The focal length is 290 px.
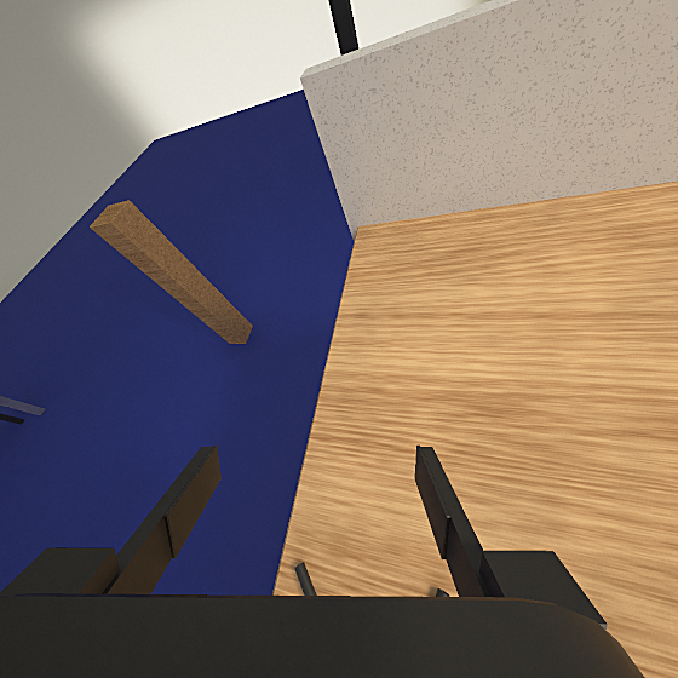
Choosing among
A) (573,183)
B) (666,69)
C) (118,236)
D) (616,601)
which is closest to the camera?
(616,601)

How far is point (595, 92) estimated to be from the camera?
212mm

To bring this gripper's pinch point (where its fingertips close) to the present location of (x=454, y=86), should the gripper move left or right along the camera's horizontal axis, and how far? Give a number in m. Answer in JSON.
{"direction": "right", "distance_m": 0.098}

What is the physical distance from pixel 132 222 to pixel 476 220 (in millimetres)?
1146

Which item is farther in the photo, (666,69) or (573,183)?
(573,183)

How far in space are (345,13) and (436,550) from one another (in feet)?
9.097

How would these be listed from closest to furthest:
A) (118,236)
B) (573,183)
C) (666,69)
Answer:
(666,69) < (573,183) < (118,236)

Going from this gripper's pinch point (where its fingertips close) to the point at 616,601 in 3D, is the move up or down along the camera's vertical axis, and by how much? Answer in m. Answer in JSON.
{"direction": "down", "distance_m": 0.083}

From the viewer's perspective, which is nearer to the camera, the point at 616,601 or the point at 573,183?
the point at 616,601

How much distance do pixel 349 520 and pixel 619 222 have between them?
32.6 cm

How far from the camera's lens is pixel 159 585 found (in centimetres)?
105.8

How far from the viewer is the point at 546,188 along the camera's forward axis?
0.901 ft

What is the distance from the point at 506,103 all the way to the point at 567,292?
0.156 metres

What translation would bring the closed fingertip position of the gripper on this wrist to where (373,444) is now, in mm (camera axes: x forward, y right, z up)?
(110, 33, -34)

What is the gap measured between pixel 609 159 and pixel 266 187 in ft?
8.667

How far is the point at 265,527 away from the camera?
3.445 feet

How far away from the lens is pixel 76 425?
1.638 meters

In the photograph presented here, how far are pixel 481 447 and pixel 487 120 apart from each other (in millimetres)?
259

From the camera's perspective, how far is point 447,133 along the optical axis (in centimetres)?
25.2

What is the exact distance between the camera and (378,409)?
8.85 inches

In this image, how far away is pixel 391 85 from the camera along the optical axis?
0.230 metres

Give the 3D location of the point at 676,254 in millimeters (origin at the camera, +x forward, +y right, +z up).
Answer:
(217, 255, 64)

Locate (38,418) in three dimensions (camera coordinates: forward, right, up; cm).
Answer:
(177.8, -186.0, -49.0)

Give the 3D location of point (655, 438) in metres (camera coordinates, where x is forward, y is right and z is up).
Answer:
(0.166, 0.183, -0.058)

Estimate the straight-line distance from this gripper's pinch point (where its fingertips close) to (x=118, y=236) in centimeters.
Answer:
122.5

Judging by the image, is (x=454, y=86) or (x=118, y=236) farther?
(x=118, y=236)

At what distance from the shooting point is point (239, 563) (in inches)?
39.94
